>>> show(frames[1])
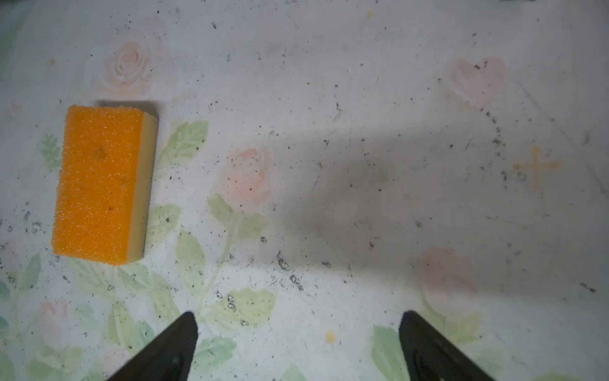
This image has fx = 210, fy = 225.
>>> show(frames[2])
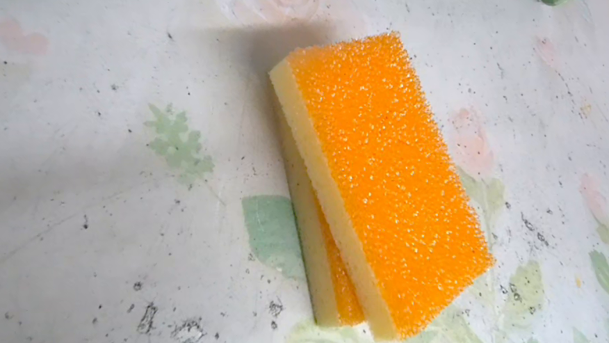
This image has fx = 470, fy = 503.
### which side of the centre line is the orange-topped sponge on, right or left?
right

